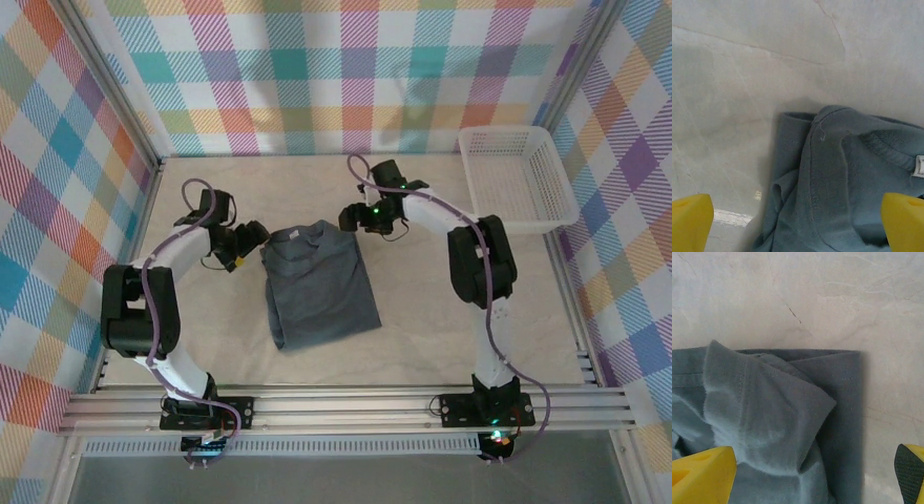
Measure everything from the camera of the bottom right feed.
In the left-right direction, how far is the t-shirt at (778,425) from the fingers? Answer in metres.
left 0.022 metres
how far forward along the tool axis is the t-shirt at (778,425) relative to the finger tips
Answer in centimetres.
3.3 centimetres
